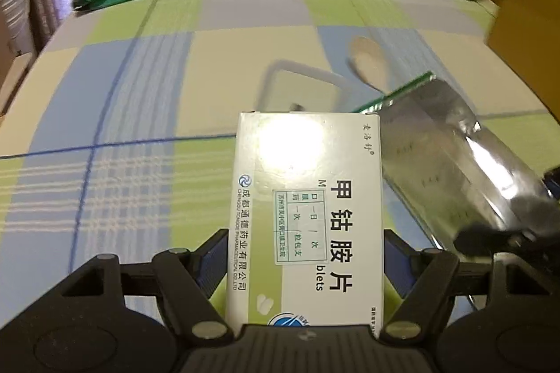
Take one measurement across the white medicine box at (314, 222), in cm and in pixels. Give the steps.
Real size ≈ 6.7 cm
Endpoints: (230, 221), (382, 224)
Apparent size = sqrt((382 - 230)^2 + (224 - 221)^2) = 152 px
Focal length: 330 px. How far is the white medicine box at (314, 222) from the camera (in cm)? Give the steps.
Depth = focal length * real size / apparent size = 330 * 6.7 / 152 = 14.5 cm
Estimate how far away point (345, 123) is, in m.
0.158
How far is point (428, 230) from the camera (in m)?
0.212
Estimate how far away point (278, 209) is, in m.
0.144
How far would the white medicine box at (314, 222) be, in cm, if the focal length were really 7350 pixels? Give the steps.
Depth = focal length * real size / apparent size = 7350 * 6.7 / 152 = 324.0 cm
